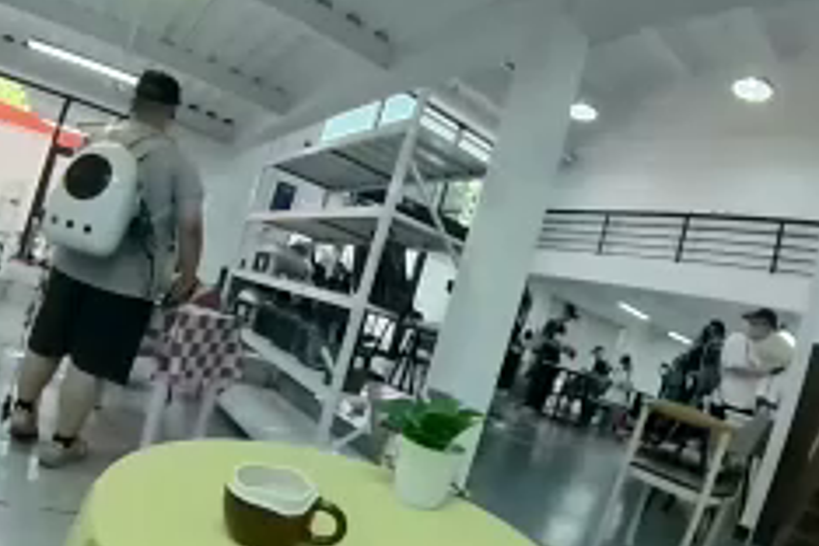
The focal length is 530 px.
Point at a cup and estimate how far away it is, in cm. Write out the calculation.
Location: (271, 498)
Edge pixels: (225, 509), (337, 509)
Size in the image = 337 − 225 = 112 px
Physical size ≈ 11.3 cm
Depth = focal length × physical size ÷ size in the image = 530 × 11.3 ÷ 112 = 53.5 cm
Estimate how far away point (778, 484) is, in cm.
247.6
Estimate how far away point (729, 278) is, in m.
4.99
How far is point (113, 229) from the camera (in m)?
1.72
